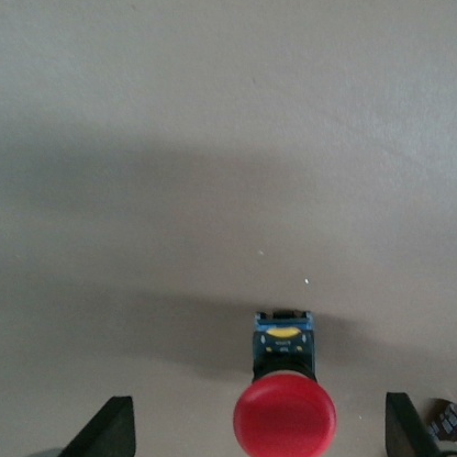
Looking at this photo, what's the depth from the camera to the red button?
6.0 inches.
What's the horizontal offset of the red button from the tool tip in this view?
0.3 inches to the right.
